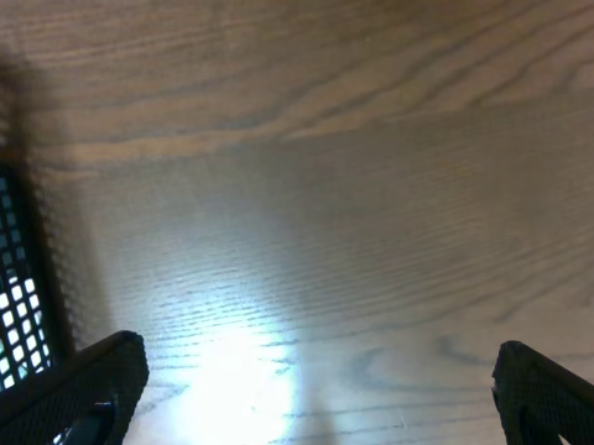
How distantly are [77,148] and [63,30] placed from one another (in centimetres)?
8.2

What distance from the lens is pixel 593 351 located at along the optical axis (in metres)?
0.333

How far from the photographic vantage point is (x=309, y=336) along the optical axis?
330mm

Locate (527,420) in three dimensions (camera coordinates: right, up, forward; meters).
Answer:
(0.048, -0.041, 0.080)

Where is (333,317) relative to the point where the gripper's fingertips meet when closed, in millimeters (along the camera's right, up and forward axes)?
(26, -43, 232)

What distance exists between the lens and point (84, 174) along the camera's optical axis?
306mm

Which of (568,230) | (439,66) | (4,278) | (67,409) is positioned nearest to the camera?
(67,409)

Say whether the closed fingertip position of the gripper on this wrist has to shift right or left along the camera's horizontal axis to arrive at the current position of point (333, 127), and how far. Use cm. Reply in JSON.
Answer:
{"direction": "right", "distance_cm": 2.3}

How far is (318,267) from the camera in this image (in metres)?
0.319

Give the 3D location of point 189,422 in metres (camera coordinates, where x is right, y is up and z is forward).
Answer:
(-0.090, -0.169, 0.343)

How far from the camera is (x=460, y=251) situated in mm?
317

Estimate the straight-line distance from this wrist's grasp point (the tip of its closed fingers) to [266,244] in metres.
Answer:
0.224

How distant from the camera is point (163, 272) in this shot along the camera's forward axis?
12.59 inches

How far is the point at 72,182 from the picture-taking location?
307 millimetres

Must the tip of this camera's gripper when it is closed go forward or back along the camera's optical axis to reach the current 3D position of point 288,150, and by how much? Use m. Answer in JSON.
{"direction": "forward", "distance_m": 0.208}

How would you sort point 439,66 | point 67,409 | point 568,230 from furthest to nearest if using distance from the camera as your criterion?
point 568,230
point 439,66
point 67,409

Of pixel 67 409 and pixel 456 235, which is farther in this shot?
pixel 456 235

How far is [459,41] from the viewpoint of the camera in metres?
0.289

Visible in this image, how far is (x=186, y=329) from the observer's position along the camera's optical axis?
1.076 feet

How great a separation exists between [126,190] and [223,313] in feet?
0.394

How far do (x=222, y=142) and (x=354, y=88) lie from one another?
106 mm

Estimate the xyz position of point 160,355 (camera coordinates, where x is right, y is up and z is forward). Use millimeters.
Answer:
(-111, -108, 333)

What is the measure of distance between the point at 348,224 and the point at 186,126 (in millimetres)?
142

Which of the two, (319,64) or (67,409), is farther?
(319,64)

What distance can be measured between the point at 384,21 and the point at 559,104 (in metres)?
0.150

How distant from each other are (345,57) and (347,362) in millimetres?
242
